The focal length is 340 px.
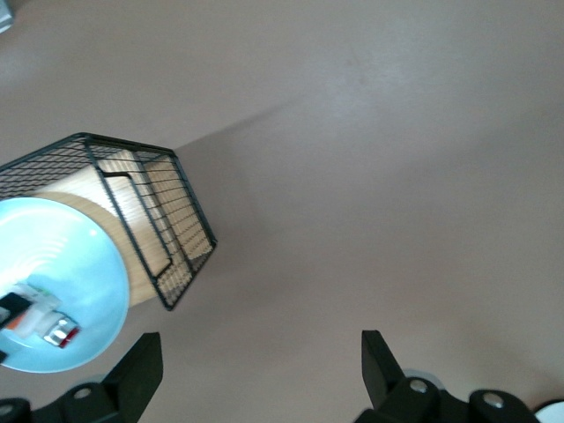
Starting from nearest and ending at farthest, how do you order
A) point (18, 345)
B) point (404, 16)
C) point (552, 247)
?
point (18, 345) → point (404, 16) → point (552, 247)

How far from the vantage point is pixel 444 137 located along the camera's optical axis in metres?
0.502

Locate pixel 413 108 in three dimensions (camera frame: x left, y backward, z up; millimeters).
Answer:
(-189, -495, 152)

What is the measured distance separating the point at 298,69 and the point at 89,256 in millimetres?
359

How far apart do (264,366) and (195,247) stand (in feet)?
0.813

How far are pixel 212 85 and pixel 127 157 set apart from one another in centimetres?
19.5

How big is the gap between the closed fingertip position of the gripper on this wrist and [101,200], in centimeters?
26.5

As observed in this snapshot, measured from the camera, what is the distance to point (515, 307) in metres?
0.546

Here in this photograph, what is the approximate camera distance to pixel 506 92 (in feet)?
1.622

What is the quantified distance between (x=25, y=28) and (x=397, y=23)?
51.6 centimetres

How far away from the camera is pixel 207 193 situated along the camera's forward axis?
506mm

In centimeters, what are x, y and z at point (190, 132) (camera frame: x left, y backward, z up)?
(13.5, -49.3, 11.6)

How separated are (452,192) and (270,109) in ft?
0.982

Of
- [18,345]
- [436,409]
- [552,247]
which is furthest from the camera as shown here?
[552,247]

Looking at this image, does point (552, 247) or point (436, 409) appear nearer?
point (436, 409)

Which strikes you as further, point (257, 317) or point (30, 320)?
point (257, 317)

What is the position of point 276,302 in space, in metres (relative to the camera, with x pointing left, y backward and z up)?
(0.012, -0.534, -0.141)

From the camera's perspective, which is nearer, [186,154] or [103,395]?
[103,395]

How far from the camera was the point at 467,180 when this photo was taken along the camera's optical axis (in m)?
0.512

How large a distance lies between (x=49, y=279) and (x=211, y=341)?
26.4 cm

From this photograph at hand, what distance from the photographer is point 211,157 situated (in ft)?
1.636

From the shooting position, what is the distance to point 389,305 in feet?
1.770

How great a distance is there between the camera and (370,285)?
1.752 ft

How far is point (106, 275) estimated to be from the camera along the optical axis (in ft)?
1.166

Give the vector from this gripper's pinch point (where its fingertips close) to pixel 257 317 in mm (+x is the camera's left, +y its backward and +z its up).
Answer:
(31, -374, -105)

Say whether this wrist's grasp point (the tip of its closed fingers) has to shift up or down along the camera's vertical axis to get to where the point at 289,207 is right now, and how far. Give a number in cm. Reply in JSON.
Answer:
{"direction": "up", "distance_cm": 6.8}

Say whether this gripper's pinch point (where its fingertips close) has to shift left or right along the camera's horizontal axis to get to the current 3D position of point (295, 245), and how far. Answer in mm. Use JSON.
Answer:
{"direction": "right", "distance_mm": 28}
